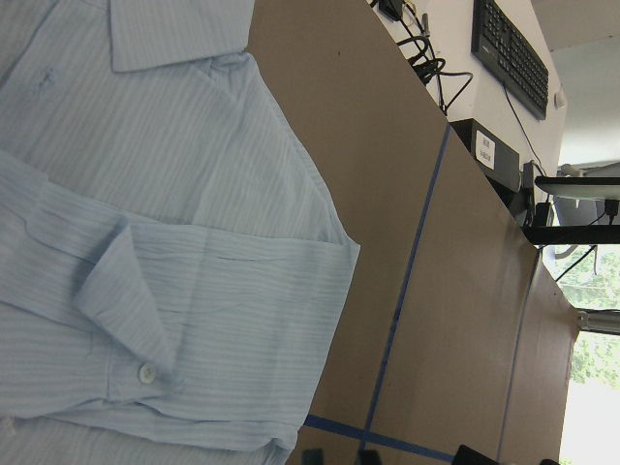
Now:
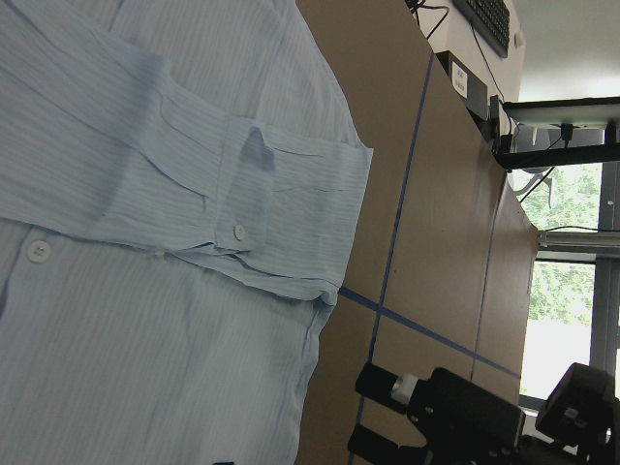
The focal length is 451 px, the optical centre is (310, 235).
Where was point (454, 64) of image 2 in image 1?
[479, 133]
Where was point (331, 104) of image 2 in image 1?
[306, 194]
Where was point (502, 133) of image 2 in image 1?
[538, 201]
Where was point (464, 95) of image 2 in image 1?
[490, 166]
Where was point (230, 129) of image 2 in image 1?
[149, 239]
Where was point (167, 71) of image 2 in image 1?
[54, 174]
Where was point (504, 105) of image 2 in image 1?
[536, 178]
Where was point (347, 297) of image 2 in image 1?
[318, 428]
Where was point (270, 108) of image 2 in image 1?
[215, 208]
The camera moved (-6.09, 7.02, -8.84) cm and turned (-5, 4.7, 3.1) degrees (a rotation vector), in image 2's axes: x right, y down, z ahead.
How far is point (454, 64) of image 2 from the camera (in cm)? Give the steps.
In image 1: (479, 133)
Lens distortion: small
Corrected for the turn = (479, 133) rotated by (5, -4.7, -3.1) degrees = (435, 86)
Shift in y = 86 - 64 = 22 px
Pixels from centre = 86 - 235 = -149 px
Depth = (focal length · move down - pixels from centre · move ahead) / shift = (451 · 7.02 - (-149) · (-8.84)) / 22 = (3166.02 - 1317.16) / 22 = 1848.86 / 22 = 84.0 cm
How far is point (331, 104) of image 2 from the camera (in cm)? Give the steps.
In image 1: (306, 194)
Lens distortion: small
Corrected for the turn = (306, 194) rotated by (5, -4.7, -3.1) degrees = (265, 155)
Shift in x = 265 - 331 = -66 px
Pixels from centre = 265 - 310 = -45 px
Depth = (focal length · move right - pixels from centre · move ahead) / shift = (451 · (-6.09) - (-45) · (-8.84)) / (-66) = (-2746.59 - 397.8) / (-66) = -3144.39 / (-66) = 47.6 cm
